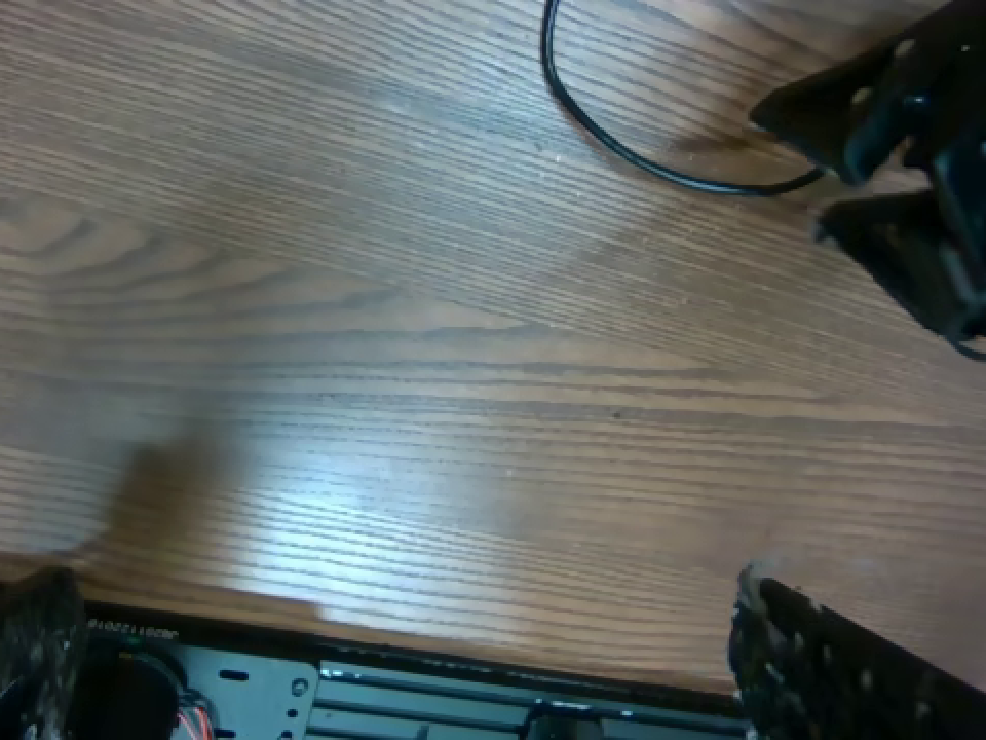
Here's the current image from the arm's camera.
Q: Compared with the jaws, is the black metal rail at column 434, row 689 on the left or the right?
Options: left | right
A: right
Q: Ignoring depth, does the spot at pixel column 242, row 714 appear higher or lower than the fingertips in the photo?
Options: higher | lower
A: lower
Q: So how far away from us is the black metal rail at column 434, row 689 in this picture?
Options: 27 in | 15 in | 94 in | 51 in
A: 15 in
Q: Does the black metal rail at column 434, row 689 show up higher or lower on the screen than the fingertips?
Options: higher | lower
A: lower
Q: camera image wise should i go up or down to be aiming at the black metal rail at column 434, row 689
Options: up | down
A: down
